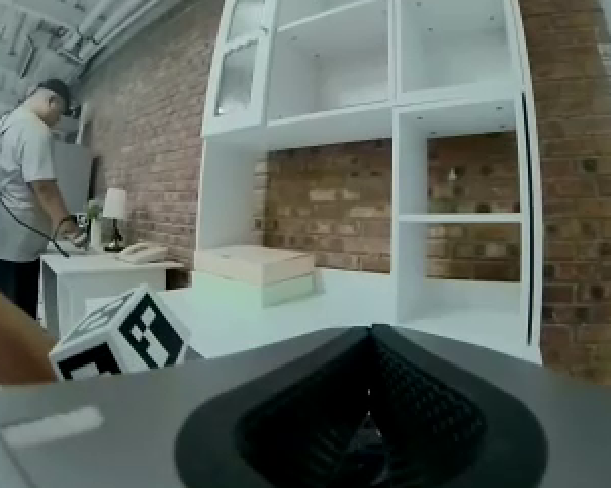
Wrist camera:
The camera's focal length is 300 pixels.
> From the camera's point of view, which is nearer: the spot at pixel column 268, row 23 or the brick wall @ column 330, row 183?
The spot at pixel column 268, row 23
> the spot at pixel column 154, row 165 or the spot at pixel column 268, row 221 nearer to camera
The spot at pixel column 268, row 221
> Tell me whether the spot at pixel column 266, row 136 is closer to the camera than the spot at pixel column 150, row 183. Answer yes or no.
Yes
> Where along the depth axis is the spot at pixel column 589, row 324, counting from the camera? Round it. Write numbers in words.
Sixty-three centimetres
